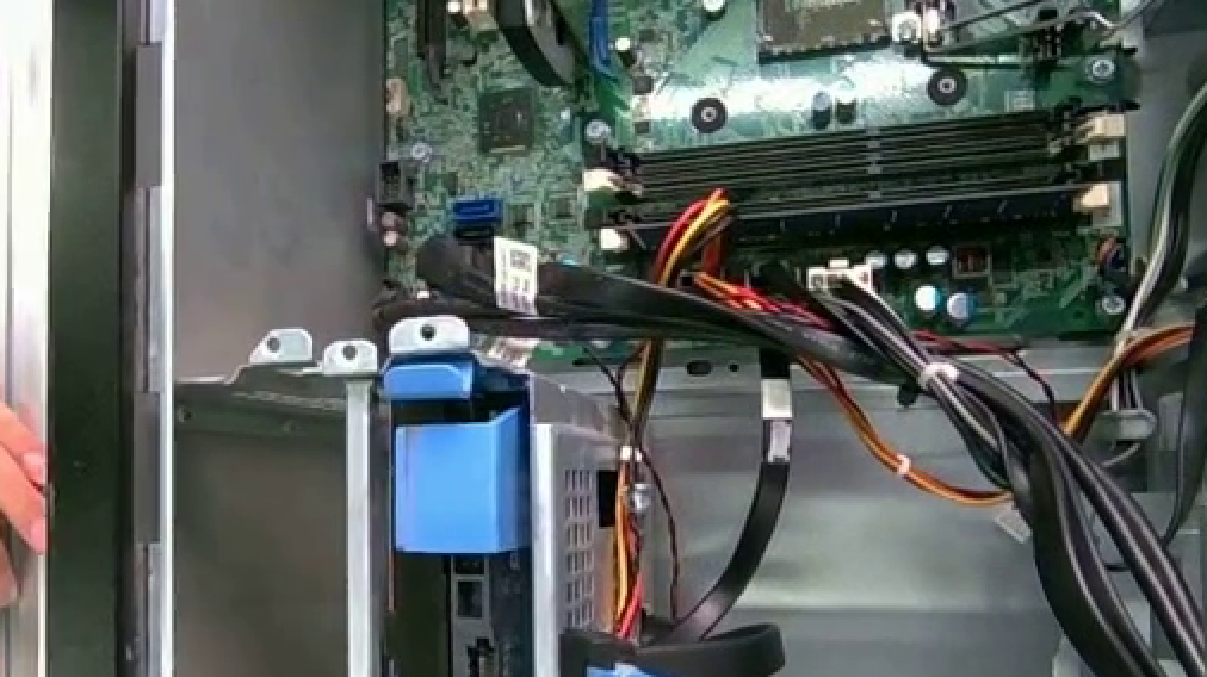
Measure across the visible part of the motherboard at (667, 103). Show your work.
True size ≈ 24.1 cm
Edge pixels: (387, 103), (1127, 103)
Size in pixels = 1127 − 387 = 740 px
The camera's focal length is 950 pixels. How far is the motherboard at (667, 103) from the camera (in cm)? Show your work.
Distance = focal length × true size ÷ size in pixels = 950 × 24.1 ÷ 740 = 30.9 cm
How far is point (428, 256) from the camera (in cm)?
29.2
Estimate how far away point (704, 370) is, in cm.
32.7
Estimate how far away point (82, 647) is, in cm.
19.6
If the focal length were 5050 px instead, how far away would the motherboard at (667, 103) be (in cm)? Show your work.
Distance = focal length × true size ÷ size in pixels = 5050 × 24.1 ÷ 740 = 164.5 cm
